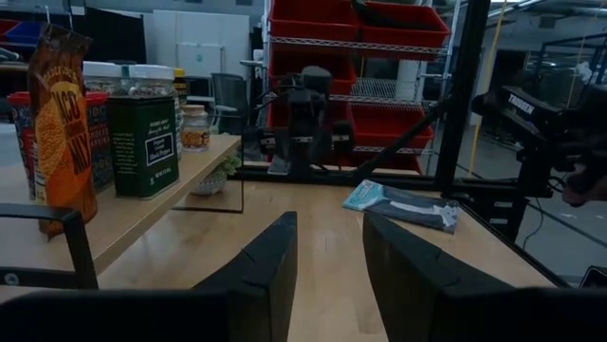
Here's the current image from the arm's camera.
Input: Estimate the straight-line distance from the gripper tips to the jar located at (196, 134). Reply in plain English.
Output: Close to 0.341 m.
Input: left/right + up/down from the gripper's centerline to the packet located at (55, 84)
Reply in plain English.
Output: 0.158 m to the left and 0.044 m up, then it's aligned.
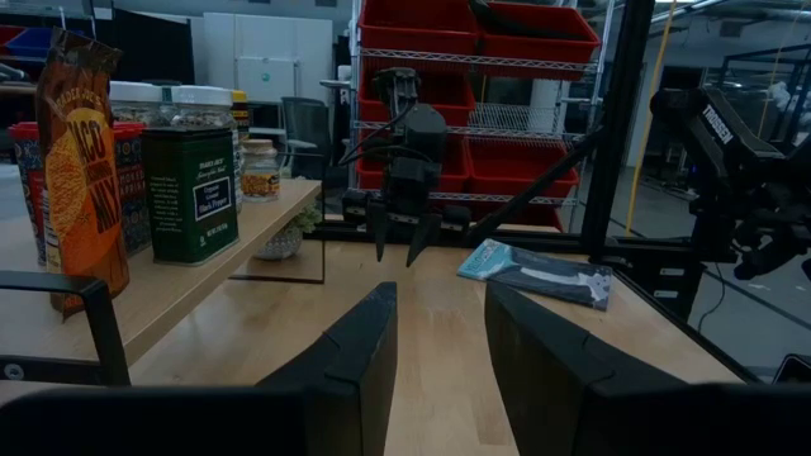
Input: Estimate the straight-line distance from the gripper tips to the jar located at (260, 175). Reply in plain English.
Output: Close to 0.342 m.
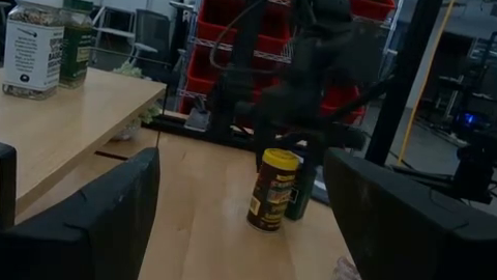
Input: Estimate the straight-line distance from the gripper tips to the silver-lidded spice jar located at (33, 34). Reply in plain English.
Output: Close to 0.292 m.
